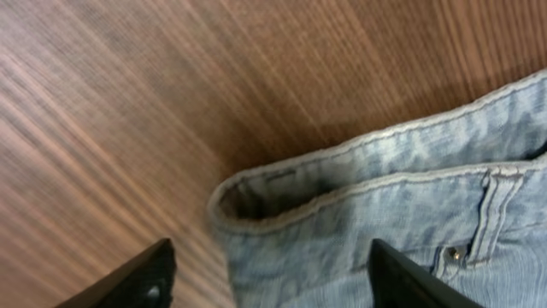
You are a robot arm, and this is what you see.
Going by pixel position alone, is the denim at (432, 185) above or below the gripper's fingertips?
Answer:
above
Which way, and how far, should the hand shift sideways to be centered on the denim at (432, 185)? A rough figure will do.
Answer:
6 centimetres right
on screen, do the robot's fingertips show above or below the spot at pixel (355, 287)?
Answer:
above
